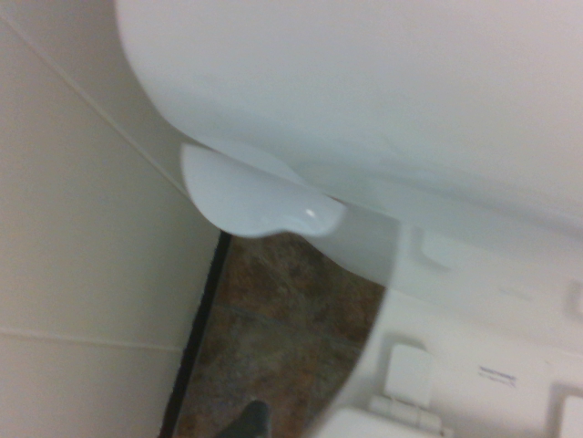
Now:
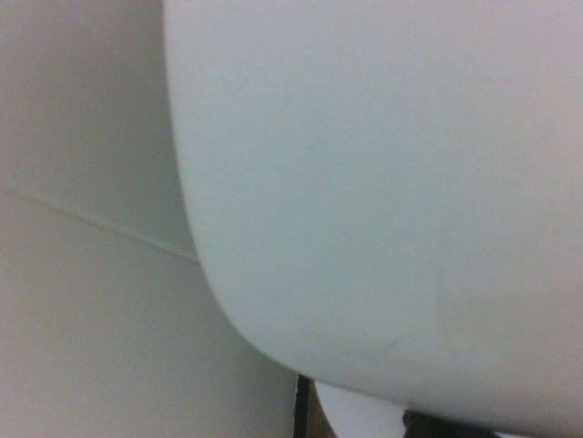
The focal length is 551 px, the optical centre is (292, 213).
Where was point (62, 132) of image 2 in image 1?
out of view
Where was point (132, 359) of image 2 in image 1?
[66, 199]
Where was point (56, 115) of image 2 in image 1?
out of view
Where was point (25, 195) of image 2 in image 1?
[15, 35]
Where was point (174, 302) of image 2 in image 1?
[110, 171]
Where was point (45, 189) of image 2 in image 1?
[30, 36]
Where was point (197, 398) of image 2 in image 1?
[111, 257]
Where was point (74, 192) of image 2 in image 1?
[50, 47]
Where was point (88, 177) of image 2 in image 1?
[64, 40]
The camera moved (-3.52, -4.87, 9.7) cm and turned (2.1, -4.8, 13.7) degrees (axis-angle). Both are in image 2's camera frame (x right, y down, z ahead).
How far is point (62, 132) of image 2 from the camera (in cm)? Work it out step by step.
In image 1: out of view, so can't triangulate
Estimated depth: about 28.9 cm
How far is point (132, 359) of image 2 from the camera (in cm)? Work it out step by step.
In image 1: (66, 199)
Lens distortion: small
Corrected for the turn = (66, 199) rotated by (-2.1, 4.8, -13.7) degrees = (123, 266)
Disparity in y = 266 - 359 = -93 px
Pixels from centre = 266 - 213 = 53 px
Depth = (focal length * move down - pixels from centre * move ahead) / disparity = (551 * (-4.87) - 53 * 9.7) / (-93) = (-2683.37 - 514.1) / (-93) = -3197.47 / (-93) = 34.4 cm
